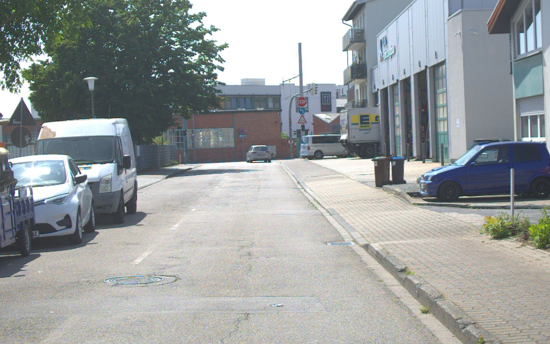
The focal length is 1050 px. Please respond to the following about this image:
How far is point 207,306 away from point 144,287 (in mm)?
1837

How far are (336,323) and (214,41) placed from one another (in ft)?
195

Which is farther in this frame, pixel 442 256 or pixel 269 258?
pixel 269 258

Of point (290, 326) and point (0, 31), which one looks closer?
point (290, 326)

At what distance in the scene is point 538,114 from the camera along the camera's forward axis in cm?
3363

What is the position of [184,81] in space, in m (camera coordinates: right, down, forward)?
(-5.63, -5.57, 65.17)

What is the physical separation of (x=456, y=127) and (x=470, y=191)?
2281cm

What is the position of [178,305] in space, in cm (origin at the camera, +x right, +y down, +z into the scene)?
(-96, 132, 1044)

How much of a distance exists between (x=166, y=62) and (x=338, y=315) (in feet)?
188

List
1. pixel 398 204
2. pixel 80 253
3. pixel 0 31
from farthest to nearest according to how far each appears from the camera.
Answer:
pixel 0 31 → pixel 398 204 → pixel 80 253

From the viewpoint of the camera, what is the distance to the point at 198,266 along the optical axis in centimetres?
1392

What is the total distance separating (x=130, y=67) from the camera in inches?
2630

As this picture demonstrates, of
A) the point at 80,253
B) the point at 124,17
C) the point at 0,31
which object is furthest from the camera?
the point at 124,17

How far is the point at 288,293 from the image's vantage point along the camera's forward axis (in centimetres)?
1124

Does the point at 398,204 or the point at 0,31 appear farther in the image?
the point at 0,31

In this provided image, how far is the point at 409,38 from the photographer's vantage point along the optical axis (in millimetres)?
63555

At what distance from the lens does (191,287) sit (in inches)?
463

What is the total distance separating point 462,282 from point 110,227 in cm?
1215

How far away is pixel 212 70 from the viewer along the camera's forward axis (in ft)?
232

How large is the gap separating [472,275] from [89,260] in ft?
19.5

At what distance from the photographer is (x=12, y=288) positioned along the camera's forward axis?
1206 centimetres

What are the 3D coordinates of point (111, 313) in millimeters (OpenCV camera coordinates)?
(-1545, 1331, 9942)

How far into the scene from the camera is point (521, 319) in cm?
857
